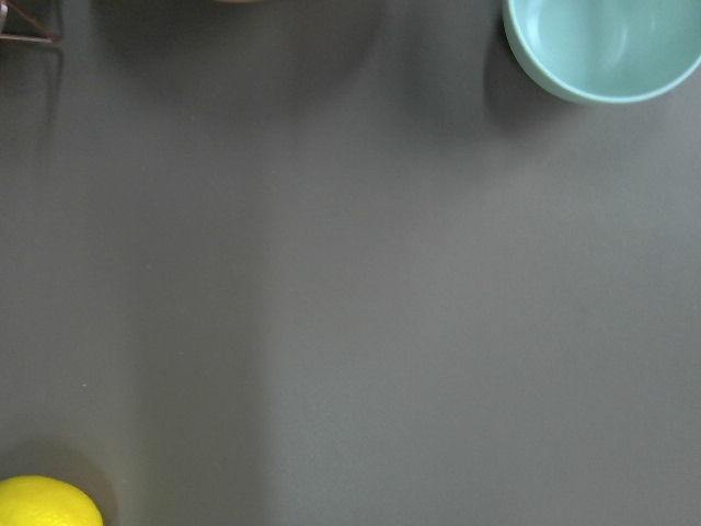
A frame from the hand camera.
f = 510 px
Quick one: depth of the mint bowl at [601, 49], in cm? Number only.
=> 34.8
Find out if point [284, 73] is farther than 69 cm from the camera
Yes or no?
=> no
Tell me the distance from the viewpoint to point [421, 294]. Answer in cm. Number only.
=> 35.8
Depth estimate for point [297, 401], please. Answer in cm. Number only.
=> 35.8
